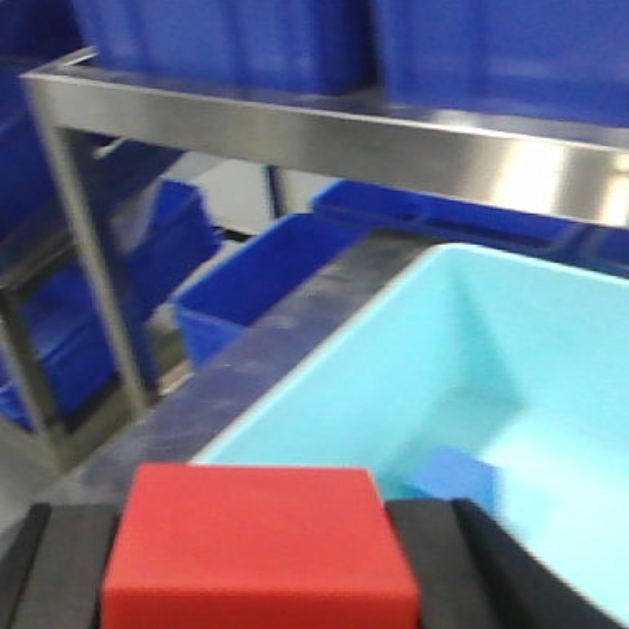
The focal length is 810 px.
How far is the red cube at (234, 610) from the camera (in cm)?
8.4
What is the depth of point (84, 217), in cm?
97.8
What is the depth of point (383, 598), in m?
0.085
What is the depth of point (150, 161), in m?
1.369
